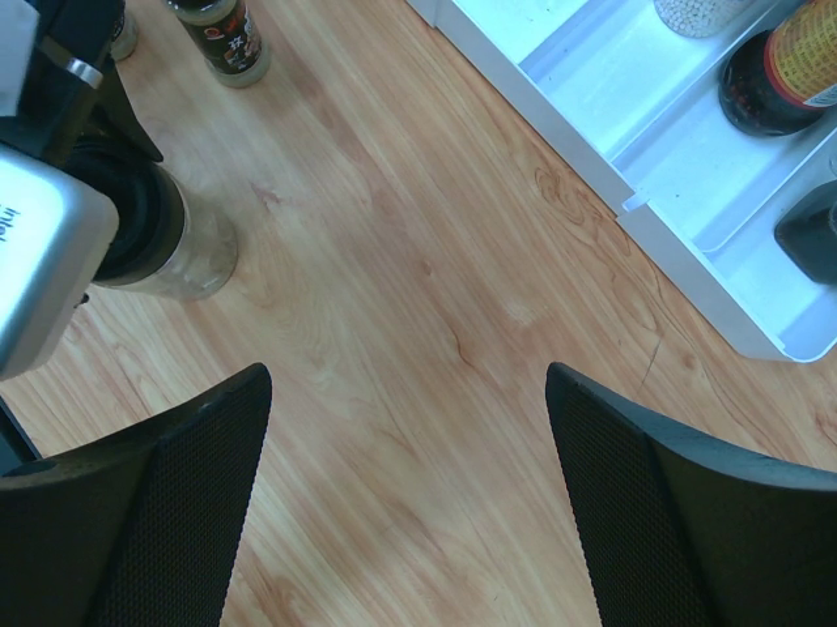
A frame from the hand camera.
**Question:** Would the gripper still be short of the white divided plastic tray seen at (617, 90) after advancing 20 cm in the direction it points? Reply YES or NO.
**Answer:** YES

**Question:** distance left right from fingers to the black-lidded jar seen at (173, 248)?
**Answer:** 10.9 cm to the left

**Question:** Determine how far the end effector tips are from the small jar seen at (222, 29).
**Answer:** about 23.1 cm

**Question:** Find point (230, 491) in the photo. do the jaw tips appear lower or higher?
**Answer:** higher

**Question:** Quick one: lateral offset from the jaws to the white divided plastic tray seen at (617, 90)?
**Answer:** 13.6 cm to the right

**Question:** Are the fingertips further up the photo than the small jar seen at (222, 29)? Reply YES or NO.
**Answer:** NO

